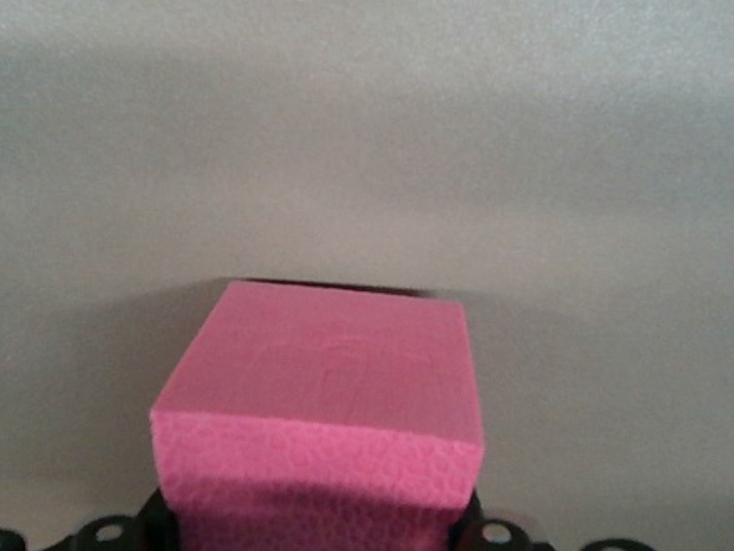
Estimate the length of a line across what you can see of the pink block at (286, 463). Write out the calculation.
Real size ≈ 5.8 cm
Endpoints: (156, 463), (480, 463)
Size in pixels = 480 - 156 = 324 px
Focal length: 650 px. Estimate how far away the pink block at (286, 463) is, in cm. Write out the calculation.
Depth = focal length × real size / size in pixels = 650 × 5.8 / 324 = 11.6 cm
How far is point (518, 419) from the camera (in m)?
0.19
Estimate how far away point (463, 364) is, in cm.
13.8
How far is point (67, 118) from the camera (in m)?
0.16
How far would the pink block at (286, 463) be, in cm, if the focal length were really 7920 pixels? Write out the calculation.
Depth = focal length × real size / size in pixels = 7920 × 5.8 / 324 = 141.8 cm
